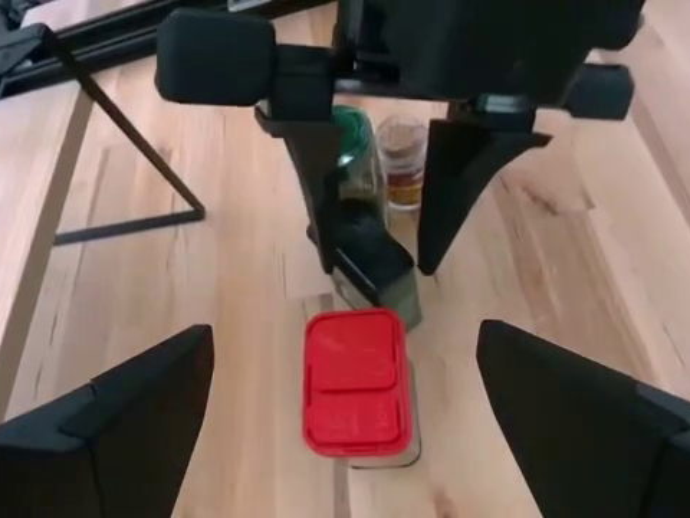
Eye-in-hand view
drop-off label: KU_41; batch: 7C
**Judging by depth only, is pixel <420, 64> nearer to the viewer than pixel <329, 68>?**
yes

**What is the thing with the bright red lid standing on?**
It is standing on a light wooden surface.

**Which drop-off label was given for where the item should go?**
The drop-off label given is KU_41.

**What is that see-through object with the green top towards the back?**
It looks like a clear jar with a green lid.

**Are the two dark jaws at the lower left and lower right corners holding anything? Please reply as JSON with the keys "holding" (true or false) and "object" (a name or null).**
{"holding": false, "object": null}

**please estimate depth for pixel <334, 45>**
about 0.18 meters

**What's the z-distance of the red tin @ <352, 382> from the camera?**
about 0.21 meters

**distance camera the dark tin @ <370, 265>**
about 0.23 meters

